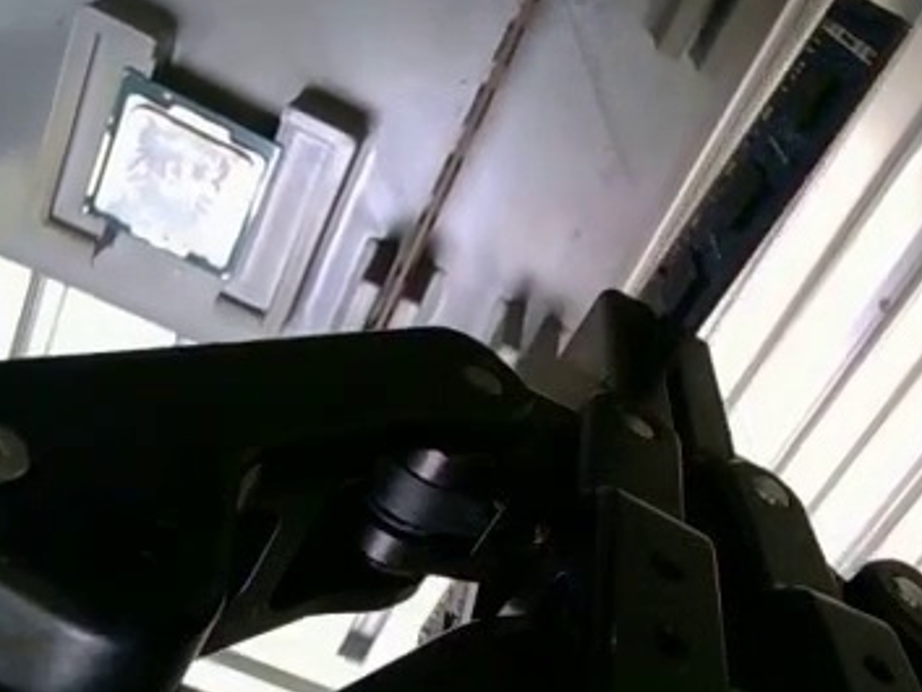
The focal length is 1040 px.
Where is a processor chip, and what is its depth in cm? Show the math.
Pixel: (181, 171)
Edges: (106, 143), (257, 208)
Apparent size = √((257 − 106)² + (208 − 143)²) = 164 px
Real size ≈ 3.6 cm
Distance from the camera = focal length × real size ÷ apparent size = 1040 × 3.6 ÷ 164 = 22.8 cm
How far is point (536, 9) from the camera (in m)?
0.228
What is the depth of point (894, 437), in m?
0.289
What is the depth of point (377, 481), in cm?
10.2
